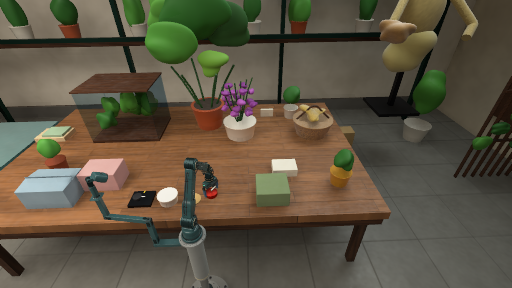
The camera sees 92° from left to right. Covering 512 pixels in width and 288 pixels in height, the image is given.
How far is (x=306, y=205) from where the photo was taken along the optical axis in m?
1.985

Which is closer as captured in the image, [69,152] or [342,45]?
[69,152]

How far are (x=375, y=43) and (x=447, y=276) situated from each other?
3.754 metres

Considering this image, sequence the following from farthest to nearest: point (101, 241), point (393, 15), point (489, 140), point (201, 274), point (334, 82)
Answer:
point (334, 82)
point (489, 140)
point (101, 241)
point (393, 15)
point (201, 274)

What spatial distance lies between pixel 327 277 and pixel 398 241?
911 millimetres

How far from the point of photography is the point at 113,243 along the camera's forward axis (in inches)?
104.18

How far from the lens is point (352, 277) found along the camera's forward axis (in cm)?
232.7

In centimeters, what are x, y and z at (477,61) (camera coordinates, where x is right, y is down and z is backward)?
(370.3, -137.9, -418.3)

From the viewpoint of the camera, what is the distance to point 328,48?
14.819 ft

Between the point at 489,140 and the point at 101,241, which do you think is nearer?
the point at 101,241

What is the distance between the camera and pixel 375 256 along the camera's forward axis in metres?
2.495

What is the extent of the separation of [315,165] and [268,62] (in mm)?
2827

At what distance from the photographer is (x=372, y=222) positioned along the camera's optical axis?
2015mm

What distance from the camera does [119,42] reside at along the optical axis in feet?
12.194

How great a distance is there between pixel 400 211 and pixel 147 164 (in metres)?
2.873

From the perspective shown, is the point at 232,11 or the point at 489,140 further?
the point at 489,140

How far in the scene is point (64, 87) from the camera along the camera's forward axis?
473.4 cm

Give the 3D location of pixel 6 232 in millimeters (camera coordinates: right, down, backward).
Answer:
(-1874, 665, -1879)

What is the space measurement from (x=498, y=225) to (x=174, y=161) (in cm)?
358.8

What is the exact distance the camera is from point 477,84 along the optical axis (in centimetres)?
419.6

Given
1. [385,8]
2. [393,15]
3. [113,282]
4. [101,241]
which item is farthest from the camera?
[385,8]

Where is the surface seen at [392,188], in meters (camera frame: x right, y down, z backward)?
(1.783, 0.581, -3.268)

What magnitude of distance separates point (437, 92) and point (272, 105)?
233.9 centimetres
